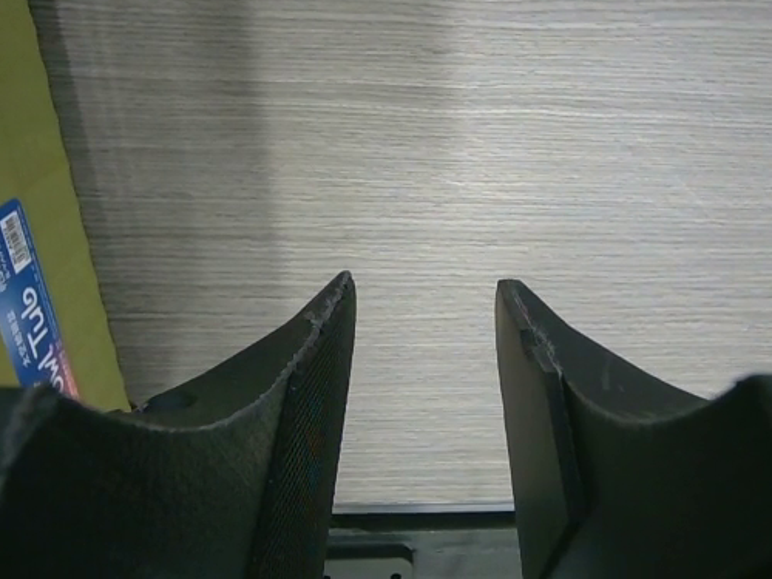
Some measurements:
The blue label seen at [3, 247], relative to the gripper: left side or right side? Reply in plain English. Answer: Looks like left.
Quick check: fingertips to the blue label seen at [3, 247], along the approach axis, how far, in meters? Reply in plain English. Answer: Looks like 0.027 metres.
